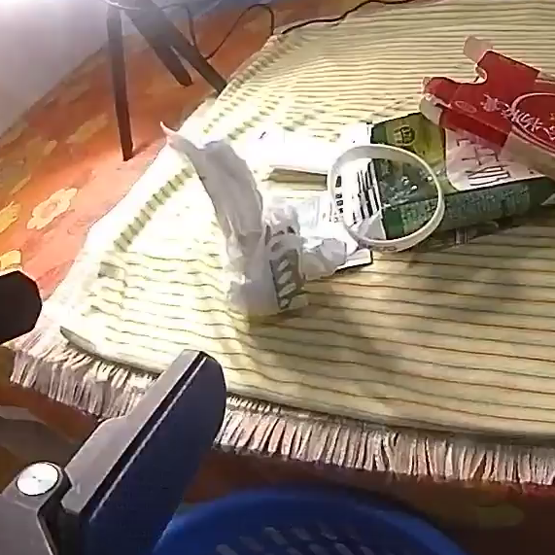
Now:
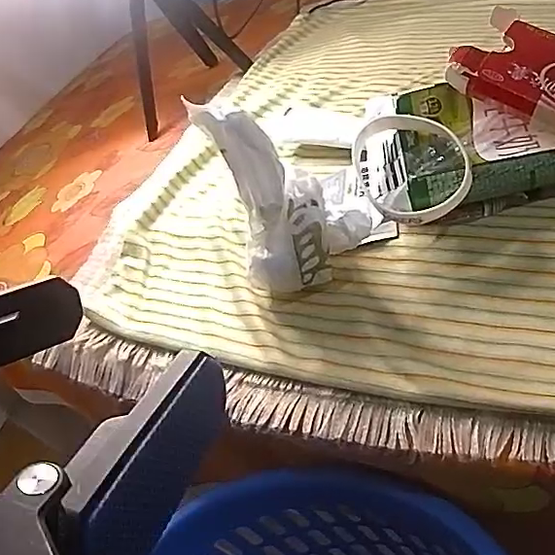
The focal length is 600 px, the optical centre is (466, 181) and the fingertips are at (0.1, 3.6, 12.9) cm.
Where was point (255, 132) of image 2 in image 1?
[234, 161]
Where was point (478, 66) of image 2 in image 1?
[451, 98]
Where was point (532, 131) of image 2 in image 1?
[503, 161]
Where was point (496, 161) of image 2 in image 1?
[468, 191]
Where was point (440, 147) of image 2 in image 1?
[414, 176]
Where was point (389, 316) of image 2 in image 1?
[364, 341]
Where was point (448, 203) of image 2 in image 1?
[421, 231]
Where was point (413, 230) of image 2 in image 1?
[387, 257]
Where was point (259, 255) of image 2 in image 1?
[237, 280]
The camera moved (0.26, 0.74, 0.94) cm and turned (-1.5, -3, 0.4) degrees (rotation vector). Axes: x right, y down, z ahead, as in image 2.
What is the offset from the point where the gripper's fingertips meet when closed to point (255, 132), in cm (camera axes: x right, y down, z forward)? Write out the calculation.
Same point in image 1: (234, 161)
Lens distortion: too large to triangulate
Depth ≈ 28.5 cm
Right of the camera ≈ -10.5 cm
Down from the camera ≈ -2.4 cm
From the fingertips = (right, down, depth) - fingertips = (-10.5, -2.4, 28.5) - (0.1, 3.6, 12.9) = (-10.6, -6.0, 15.6) cm
Would closing now pinch that exact spot? no
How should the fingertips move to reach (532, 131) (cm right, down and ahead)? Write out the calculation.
Same point in image 1: (503, 161)
Lens distortion: small
With the camera's turn undone = (503, 161) rotated by (1.5, 3, -0.4) degrees = (535, 145)
Disparity in y = 145 - 131 = 14 px
Pixels from centre = 145 - 181 = -36 px
Depth = (focal length × move down - pixels from centre × move ahead) / disparity = (600 × 0.74 - (-36) × 0.94) / 14 = (444 - (-33.84)) / 14 = 477.84 / 14 = 34.1 cm
Right of the camera = (x - centre x) × depth / focal length = (532 - 466) × 34.1 / 600 = 3.8 cm
Down from the camera = (y - centre y) × depth / focal length = (131 - 181) × 34.1 / 600 = -2.8 cm
From the fingertips = (right, down, depth) - fingertips = (3.8, -2.8, 34.1) - (0.1, 3.6, 12.9) = (3.7, -6.4, 21.2) cm
Would closing now pinch that exact spot? no
